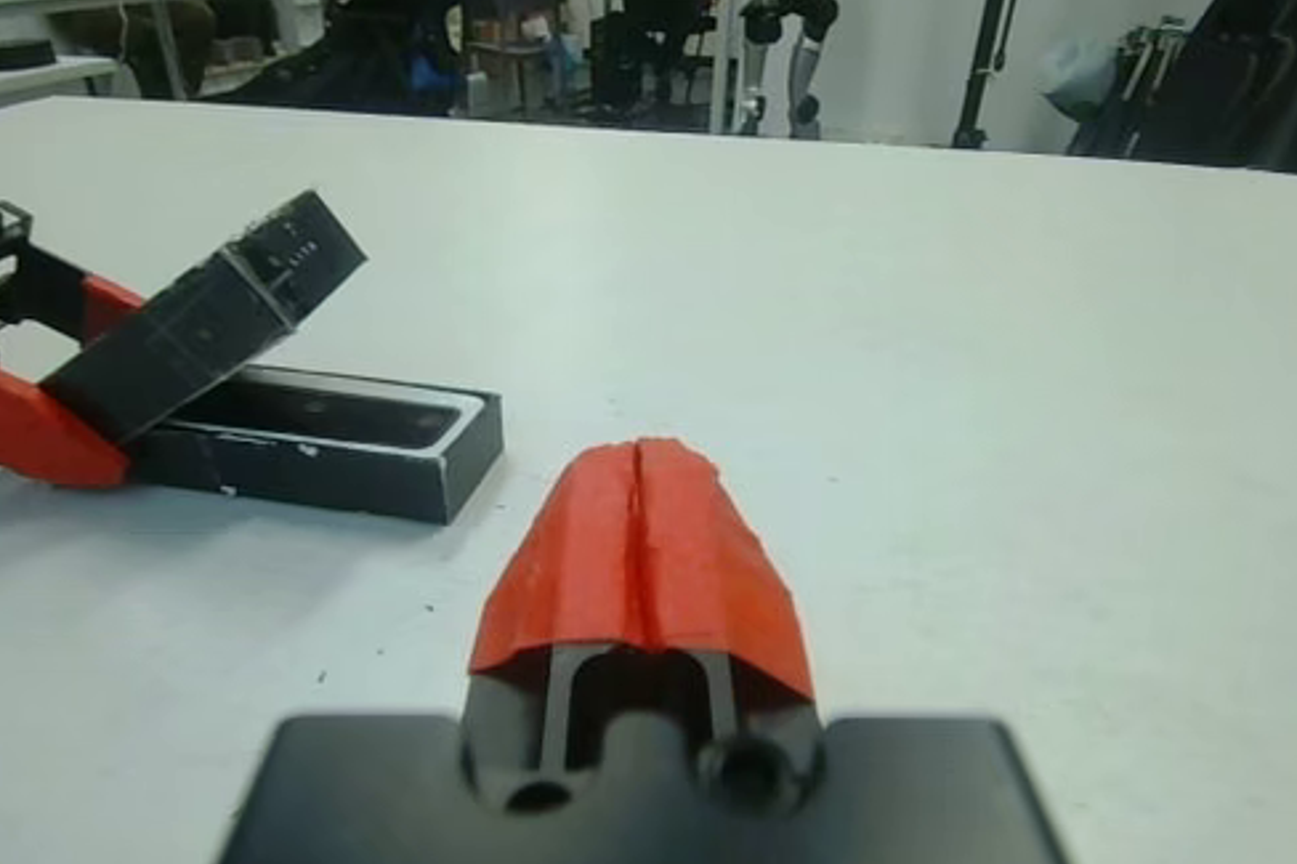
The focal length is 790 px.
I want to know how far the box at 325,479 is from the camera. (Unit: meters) 0.229 m
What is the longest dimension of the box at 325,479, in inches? 3.7 in
